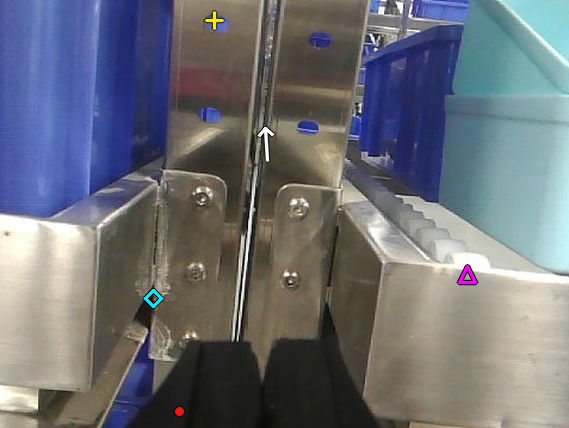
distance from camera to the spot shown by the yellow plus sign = 31 centimetres
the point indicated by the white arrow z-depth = 31 centimetres
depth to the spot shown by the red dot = 9 centimetres
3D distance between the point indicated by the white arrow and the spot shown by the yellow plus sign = 6 centimetres
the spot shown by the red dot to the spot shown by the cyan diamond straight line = 30 centimetres
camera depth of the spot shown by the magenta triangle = 24 centimetres
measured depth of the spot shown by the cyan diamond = 38 centimetres
